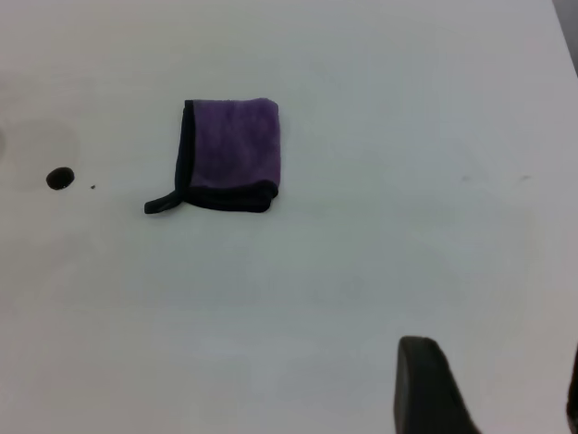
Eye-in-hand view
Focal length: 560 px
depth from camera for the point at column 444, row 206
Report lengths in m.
Looking through the camera, the point at column 444, row 206 is about 0.554 m away.

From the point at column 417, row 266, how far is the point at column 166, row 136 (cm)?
The point at column 417, row 266 and the point at column 166, row 136 sit about 29.1 cm from each other.

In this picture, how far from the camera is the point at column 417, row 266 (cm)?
The distance from the camera to the point at column 417, row 266 is 52.0 cm.

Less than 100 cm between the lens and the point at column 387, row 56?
Yes.

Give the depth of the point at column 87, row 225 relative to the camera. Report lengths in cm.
The point at column 87, row 225 is at a depth of 54.3 cm.

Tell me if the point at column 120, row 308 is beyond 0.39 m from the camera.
Yes.

